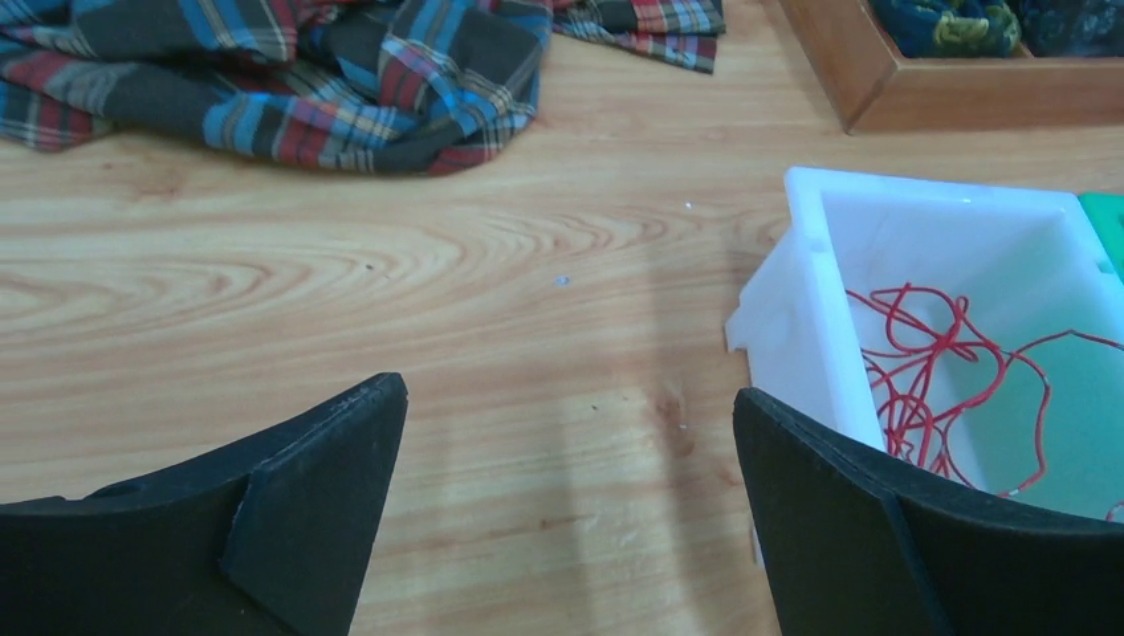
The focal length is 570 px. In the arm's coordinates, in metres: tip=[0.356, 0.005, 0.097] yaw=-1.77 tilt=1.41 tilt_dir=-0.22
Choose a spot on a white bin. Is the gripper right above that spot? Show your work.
White bin: at (822, 264)
Where the gripper would land: (548, 483)
Offset right in the image ≈ 0.085 m
Offset up in the image ≈ 0.055 m
Image right, in the arm's axes = (cos(yaw), sin(yaw)) = (cos(-1.77), sin(-1.77)) = (-0.198, -0.980)
Image up, in the arm's axes = (-sin(yaw), cos(yaw)) = (0.980, -0.198)
Move = offset right × image right + offset up × image up = 0.085 × (-0.198, -0.980) + 0.055 × (0.980, -0.198) = (0.037, -0.094) m
Target = tip + move = (0.356, 0.005) + (0.037, -0.094) = (0.393, -0.089) m
Distance to move = √(0.037² + (-0.094)²) = 0.101 m
Lined up (within 0.02 m)? 0.101 ≥ 0.02, so no
